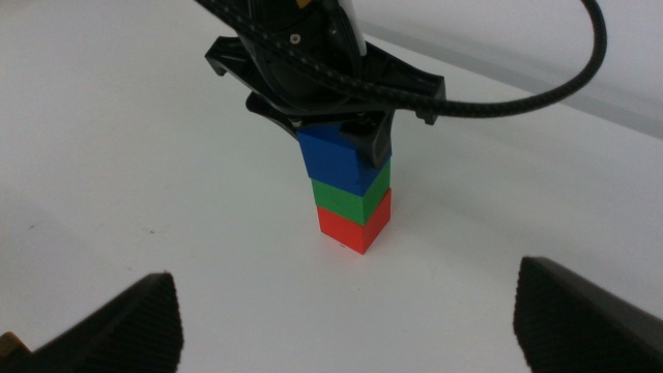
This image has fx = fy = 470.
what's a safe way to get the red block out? lift off the blocks above it first
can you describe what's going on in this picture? a black robot gripper is at the top of a small stack of blocks, around the blue one, with green and red below it. the stack sits on a plain white surface, and a black braided cable loops off to the right. two dark, blurry shapes stick in at the bottom corners, probably the camera's own gripper fingers.
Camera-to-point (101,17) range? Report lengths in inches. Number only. 29
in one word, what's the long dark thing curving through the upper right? cable
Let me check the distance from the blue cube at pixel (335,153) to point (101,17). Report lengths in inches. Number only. 23
